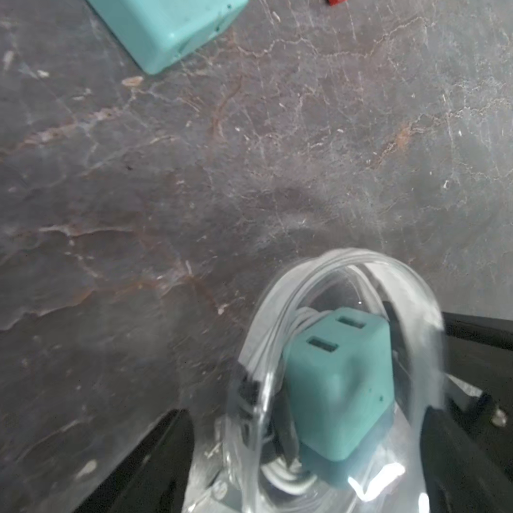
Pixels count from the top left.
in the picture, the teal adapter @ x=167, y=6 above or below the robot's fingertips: above
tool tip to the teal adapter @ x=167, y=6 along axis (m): 0.05
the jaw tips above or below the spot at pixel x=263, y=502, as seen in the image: above
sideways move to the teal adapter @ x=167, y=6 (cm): 4 left
